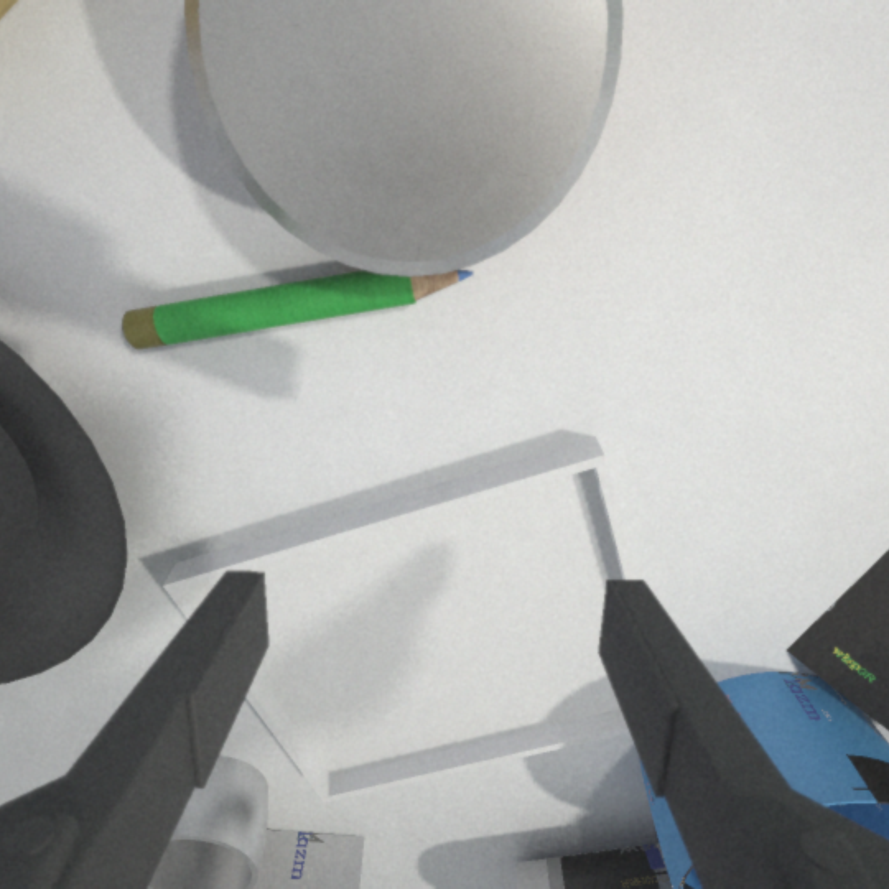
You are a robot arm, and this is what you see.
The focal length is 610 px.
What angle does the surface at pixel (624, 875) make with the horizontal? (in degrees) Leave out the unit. 77
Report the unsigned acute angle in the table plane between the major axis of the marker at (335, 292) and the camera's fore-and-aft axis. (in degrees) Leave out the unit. 82
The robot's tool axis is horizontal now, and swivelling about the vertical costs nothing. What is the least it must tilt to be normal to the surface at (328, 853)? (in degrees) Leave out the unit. 0
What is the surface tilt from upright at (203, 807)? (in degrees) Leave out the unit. 3
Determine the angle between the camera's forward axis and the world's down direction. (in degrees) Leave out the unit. 28
